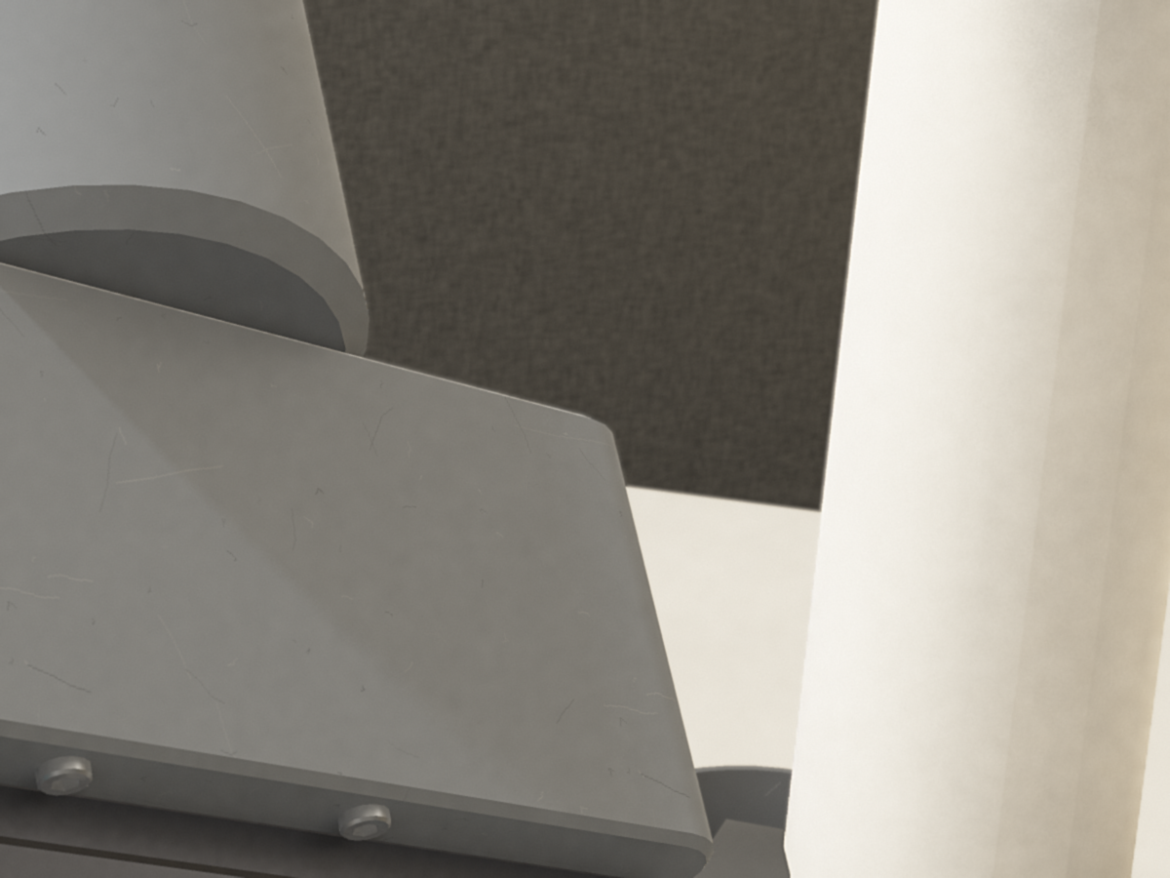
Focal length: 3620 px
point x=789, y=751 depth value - 132 centimetres.
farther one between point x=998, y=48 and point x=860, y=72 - Point x=860, y=72.
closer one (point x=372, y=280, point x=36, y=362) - Point x=36, y=362.
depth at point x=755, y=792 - 106 centimetres.
